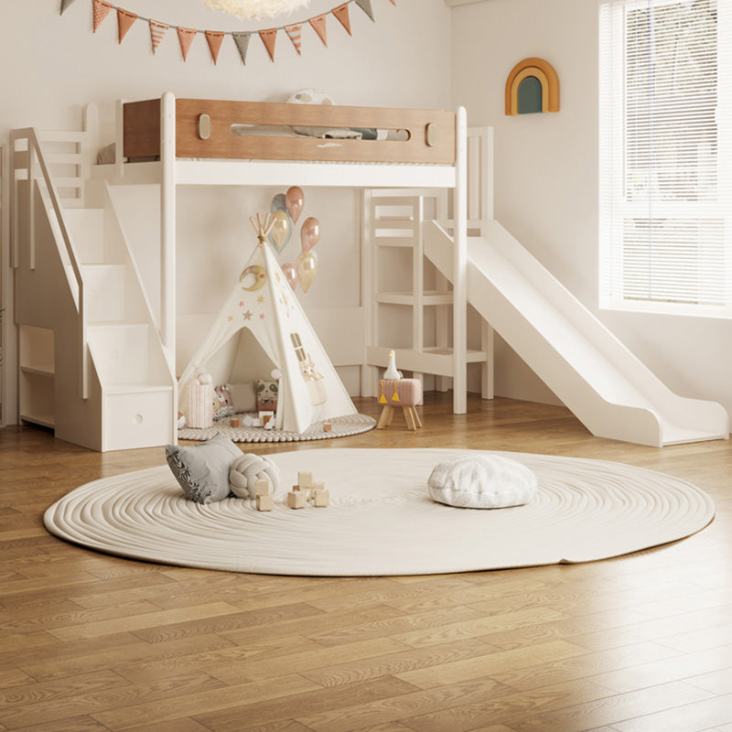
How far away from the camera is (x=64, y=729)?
201 cm

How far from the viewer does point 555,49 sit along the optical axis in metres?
6.16

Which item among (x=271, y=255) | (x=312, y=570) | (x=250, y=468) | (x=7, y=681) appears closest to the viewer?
(x=7, y=681)

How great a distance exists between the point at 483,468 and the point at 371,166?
7.47 feet

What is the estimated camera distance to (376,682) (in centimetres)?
224

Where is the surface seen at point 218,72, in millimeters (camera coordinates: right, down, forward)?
(-790, -1567, 6090)

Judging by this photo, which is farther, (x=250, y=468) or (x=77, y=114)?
(x=77, y=114)

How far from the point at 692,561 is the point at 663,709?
1114mm

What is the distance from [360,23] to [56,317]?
2.62 m

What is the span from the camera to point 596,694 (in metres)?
2.18

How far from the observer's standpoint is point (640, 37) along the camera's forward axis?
5723 mm

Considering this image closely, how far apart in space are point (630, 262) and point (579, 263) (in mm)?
320

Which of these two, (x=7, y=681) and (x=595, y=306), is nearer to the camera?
(x=7, y=681)

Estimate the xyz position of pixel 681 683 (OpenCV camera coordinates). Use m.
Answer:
(0.62, 0.62, 2.24)

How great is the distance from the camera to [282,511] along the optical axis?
366 cm

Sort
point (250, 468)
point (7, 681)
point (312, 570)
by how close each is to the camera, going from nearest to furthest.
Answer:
point (7, 681)
point (312, 570)
point (250, 468)

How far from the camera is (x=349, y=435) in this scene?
524cm

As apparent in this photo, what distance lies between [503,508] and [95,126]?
10.2 ft

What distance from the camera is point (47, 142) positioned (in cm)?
556

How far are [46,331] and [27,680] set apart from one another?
12.2 ft

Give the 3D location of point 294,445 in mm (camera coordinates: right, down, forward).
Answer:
(-315, 347, 5000)

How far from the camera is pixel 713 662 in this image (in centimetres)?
236

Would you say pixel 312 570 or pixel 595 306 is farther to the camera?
pixel 595 306
